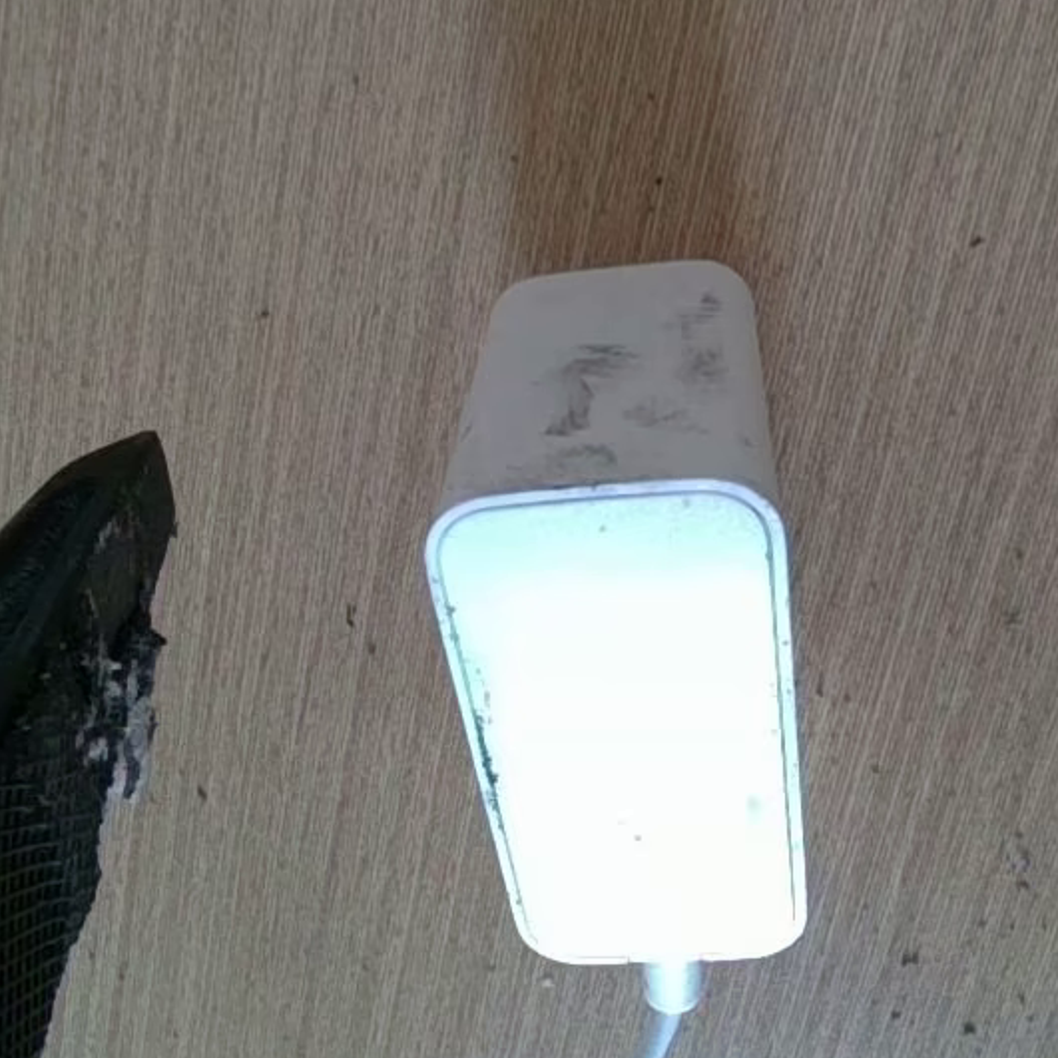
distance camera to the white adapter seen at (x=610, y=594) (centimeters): 10.5
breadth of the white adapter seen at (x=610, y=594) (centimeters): 2.9
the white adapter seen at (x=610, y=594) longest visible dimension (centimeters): 7.1
